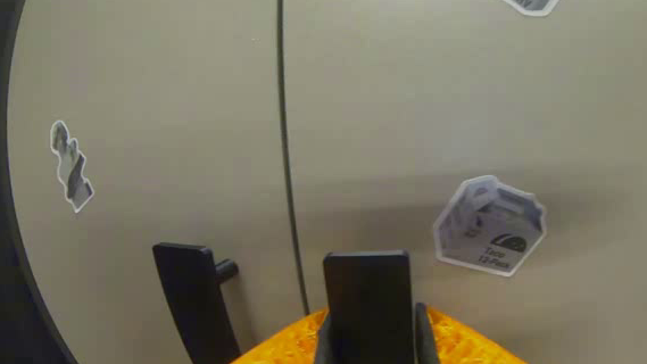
Operator: Pixel (207,279) is how far from pixel (354,291)?
a. 59 mm
b. 30 mm
c. 116 mm
Robot: a.
Operator: Report the depth value at pixel (354,134).
a. 146 mm
b. 71 mm
c. 17 mm
d. 34 mm
Robot: a.
Operator: Nearer to camera: pixel (354,291), or pixel (99,189)?
a. pixel (99,189)
b. pixel (354,291)
Robot: b.
Operator: Give the depth of pixel (159,296) relative to the camera.
a. 104 mm
b. 58 mm
c. 337 mm
d. 187 mm
Robot: d.
Operator: What's the camera depth reading for pixel (581,248)?
a. 126 mm
b. 60 mm
Robot: a.
Operator: Give me the depth of pixel (207,279).
a. 65 mm
b. 31 mm
c. 136 mm
Robot: c.
Operator: How far off is pixel (405,25) from whoever took this picture?
a. 134 mm
b. 72 mm
Robot: a.
